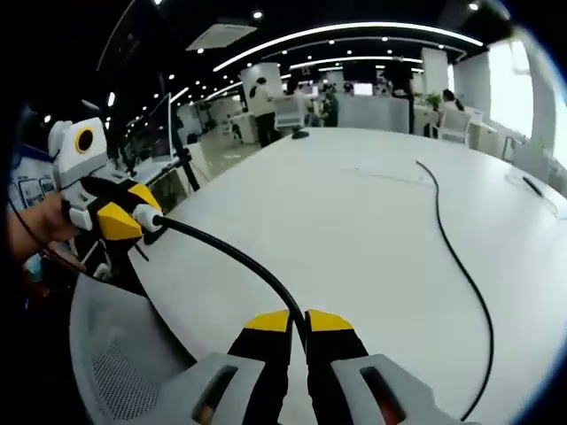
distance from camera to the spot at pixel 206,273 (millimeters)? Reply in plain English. Measured from the camera, the spot at pixel 206,273 is 315 mm away.
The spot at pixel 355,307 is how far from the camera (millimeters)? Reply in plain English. From the lens, the spot at pixel 355,307 is about 221 mm away.
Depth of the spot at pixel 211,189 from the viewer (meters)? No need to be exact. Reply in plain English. The spot at pixel 211,189 lies at roughly 0.62 m from the camera.
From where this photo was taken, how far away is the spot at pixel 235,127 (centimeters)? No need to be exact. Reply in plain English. In camera coordinates, the spot at pixel 235,127 has a depth of 397 cm.
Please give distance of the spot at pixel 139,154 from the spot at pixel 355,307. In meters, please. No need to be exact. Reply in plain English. The spot at pixel 139,154 and the spot at pixel 355,307 are 5.76 m apart.
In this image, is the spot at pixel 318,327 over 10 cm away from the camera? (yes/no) No.
